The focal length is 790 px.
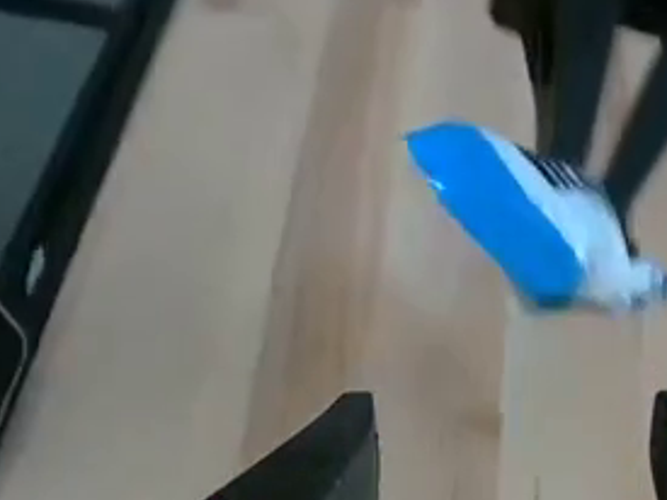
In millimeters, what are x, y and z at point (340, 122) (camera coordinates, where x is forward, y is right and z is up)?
(303, 4, 47)

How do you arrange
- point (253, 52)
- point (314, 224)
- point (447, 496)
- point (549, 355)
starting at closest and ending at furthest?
1. point (447, 496)
2. point (549, 355)
3. point (314, 224)
4. point (253, 52)

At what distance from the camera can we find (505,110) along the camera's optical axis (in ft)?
1.008

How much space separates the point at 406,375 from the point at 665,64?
12.4 centimetres

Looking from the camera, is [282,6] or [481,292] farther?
[282,6]

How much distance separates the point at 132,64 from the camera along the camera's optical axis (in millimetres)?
318

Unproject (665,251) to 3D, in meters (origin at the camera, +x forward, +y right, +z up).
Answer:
(0.268, 0.118, 0.000)

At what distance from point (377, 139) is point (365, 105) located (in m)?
0.018

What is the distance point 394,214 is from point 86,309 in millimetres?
103

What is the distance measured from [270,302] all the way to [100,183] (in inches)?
2.94

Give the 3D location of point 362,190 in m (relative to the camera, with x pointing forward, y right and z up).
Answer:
(0.284, 0.011, 0.021)

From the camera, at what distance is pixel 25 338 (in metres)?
0.234

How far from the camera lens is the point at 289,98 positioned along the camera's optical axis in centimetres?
30.9

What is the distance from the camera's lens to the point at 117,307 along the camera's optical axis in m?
0.257

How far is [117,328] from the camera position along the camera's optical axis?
0.828 feet

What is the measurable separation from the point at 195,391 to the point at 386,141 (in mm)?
117

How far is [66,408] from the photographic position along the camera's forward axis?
238mm

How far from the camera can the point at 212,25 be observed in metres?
0.332

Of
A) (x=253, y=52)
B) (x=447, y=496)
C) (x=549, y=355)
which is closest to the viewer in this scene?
(x=447, y=496)

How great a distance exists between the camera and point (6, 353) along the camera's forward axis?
0.225 meters

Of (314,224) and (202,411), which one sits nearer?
(202,411)

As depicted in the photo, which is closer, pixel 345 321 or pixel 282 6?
pixel 345 321

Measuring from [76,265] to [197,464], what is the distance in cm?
7.9
